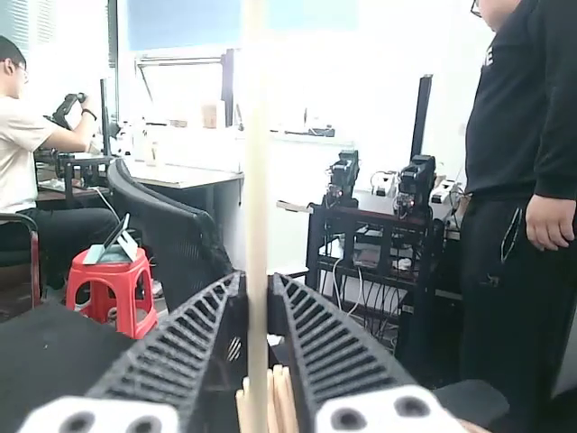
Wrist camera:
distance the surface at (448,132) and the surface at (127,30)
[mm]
2075 mm

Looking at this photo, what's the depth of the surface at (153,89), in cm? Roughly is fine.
257 cm

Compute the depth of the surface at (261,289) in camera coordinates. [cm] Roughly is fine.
13 cm

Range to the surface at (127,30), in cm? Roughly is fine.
262 cm

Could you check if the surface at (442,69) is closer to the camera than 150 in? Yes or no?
yes

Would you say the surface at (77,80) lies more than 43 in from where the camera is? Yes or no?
yes

